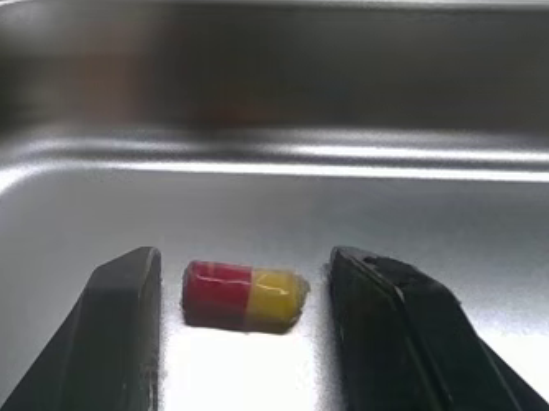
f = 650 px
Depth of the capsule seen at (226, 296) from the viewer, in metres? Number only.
0.099
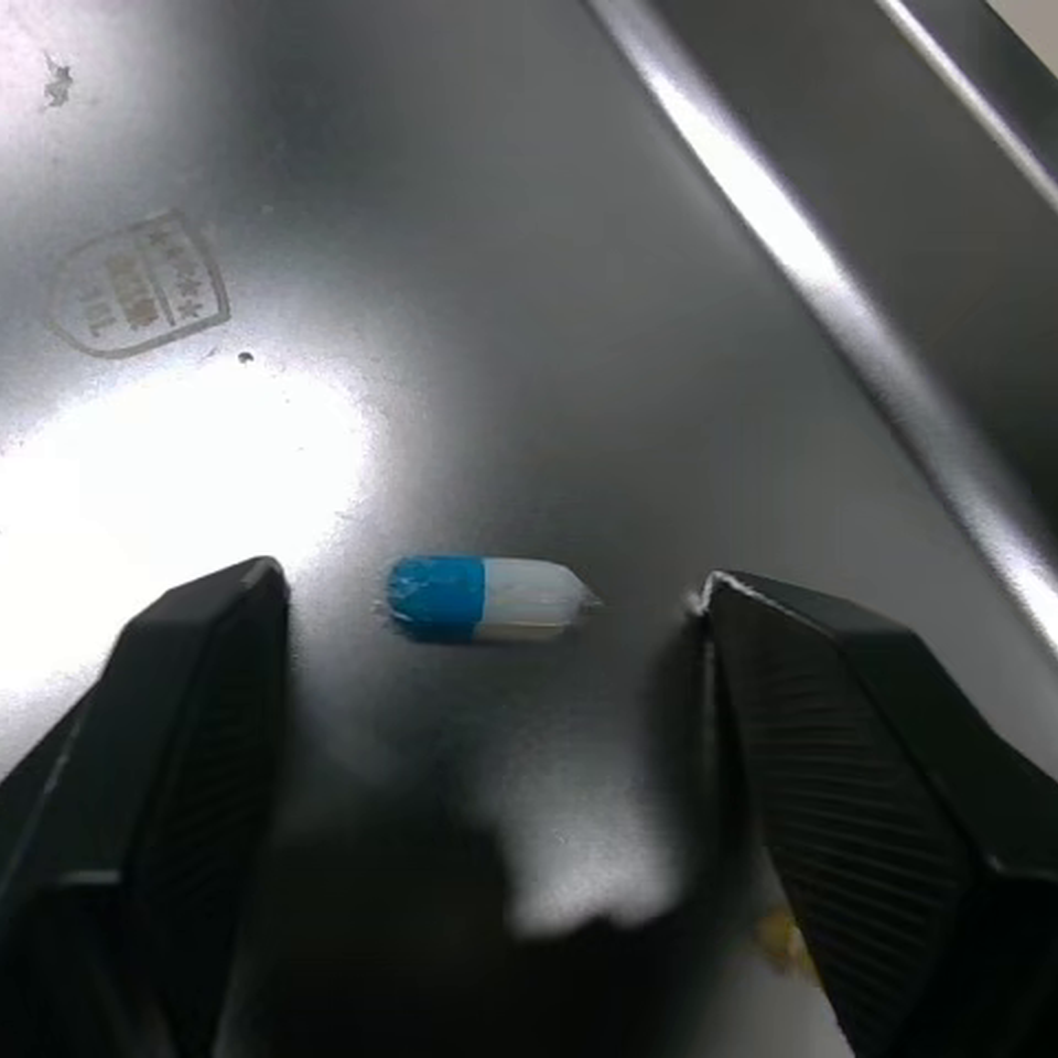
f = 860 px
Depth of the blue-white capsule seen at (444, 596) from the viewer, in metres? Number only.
0.098
